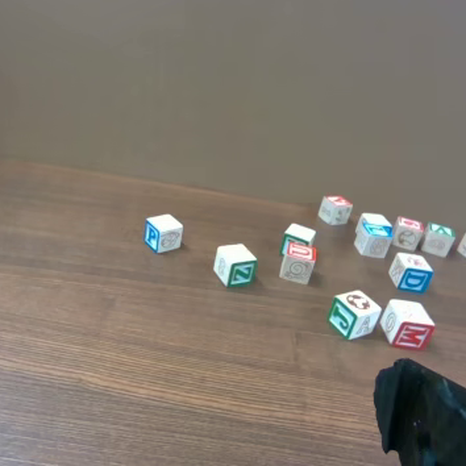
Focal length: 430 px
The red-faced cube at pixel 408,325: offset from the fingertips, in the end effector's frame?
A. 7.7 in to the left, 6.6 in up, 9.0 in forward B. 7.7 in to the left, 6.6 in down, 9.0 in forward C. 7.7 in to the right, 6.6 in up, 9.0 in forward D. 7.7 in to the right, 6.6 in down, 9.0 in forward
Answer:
D
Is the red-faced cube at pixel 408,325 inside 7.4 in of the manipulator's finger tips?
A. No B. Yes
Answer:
A
